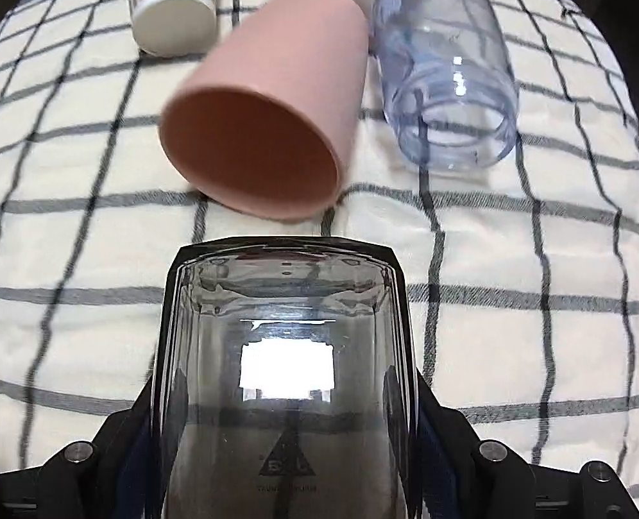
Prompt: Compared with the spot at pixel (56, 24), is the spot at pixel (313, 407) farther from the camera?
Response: No

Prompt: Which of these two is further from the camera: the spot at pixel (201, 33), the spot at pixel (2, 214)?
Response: The spot at pixel (201, 33)

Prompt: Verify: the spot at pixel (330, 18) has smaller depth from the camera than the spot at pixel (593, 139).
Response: Yes

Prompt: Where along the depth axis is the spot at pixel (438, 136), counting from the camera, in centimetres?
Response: 18.9 cm

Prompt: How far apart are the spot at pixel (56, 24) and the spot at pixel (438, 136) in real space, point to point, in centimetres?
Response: 31.8 cm

